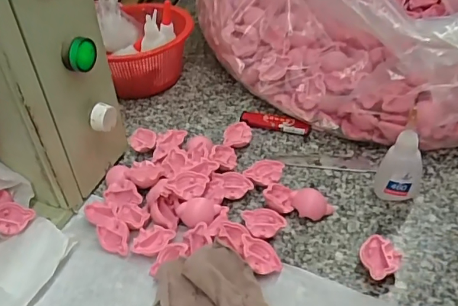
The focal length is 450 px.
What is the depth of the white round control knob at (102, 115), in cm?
41.1
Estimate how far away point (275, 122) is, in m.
0.481
